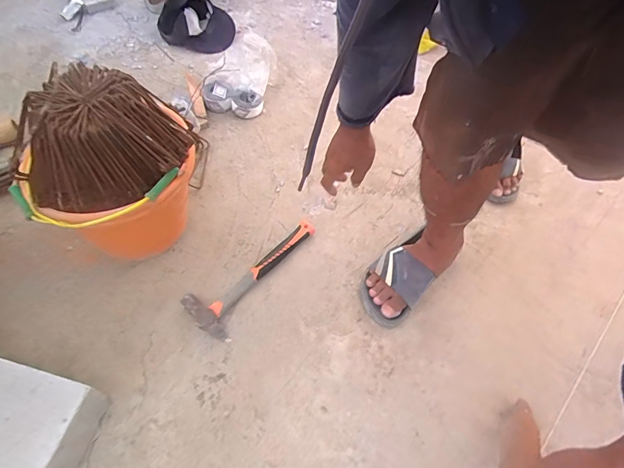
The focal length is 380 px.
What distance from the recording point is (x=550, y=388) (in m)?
0.747

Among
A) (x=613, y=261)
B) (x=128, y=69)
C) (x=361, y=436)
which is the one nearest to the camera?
(x=361, y=436)

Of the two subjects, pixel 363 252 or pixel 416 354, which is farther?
pixel 363 252

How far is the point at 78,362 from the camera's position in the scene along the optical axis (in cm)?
65.7

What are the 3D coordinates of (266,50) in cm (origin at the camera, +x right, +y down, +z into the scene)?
(-13.4, -52.6, 107.6)

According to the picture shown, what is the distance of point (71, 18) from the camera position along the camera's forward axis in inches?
50.25

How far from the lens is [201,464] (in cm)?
59.8

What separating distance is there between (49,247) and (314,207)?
60.8cm

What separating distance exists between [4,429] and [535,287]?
1017 mm

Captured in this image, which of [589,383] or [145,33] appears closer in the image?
[589,383]

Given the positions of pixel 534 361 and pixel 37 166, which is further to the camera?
pixel 534 361

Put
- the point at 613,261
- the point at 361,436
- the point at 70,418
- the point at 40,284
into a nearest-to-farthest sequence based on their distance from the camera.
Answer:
the point at 70,418 < the point at 361,436 < the point at 40,284 < the point at 613,261

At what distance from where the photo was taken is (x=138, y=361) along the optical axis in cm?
68.4

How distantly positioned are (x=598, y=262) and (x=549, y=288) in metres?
0.154

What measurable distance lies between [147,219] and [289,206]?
1.194 feet

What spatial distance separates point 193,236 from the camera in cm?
84.0

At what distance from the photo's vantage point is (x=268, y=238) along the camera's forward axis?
33.73 inches

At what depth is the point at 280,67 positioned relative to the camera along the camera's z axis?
48.70 inches

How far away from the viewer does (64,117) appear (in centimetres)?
53.5

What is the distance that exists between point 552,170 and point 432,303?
56.0 centimetres

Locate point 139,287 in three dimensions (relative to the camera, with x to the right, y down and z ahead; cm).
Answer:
(-36.4, 11.2, 76.6)

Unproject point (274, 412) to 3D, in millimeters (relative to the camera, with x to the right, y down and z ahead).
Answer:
(-69, 316, 664)

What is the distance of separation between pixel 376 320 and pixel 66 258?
0.674 meters
